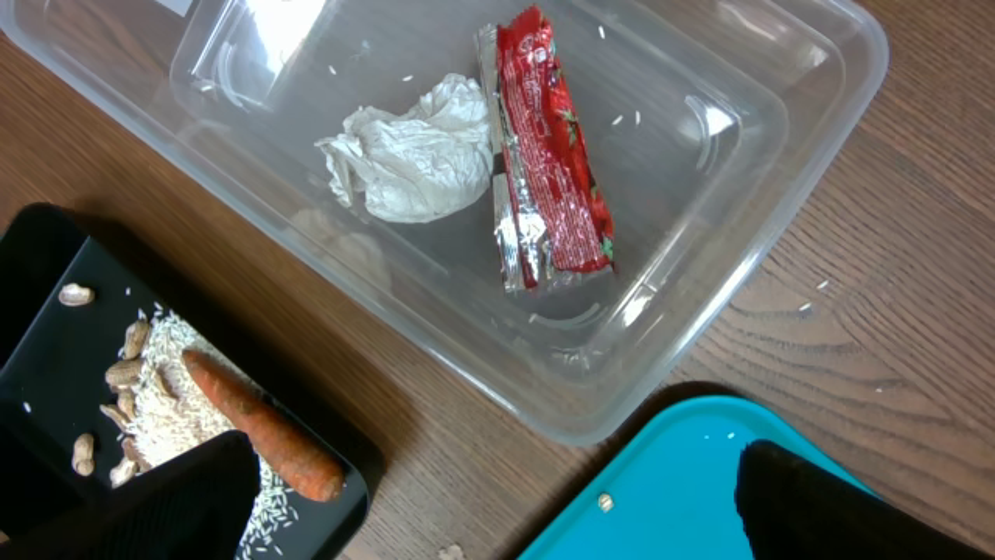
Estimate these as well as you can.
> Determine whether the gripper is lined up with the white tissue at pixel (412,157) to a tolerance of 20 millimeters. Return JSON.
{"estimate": false}
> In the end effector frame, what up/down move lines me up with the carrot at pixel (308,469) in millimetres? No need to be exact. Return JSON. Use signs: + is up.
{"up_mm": -151}
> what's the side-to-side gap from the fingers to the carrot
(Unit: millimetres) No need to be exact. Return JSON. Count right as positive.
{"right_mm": -108}
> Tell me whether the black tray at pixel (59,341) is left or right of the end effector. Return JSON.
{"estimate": "left"}
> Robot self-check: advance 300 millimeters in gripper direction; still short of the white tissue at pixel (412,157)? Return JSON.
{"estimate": false}
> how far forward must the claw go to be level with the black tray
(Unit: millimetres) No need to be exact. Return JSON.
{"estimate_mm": 211}
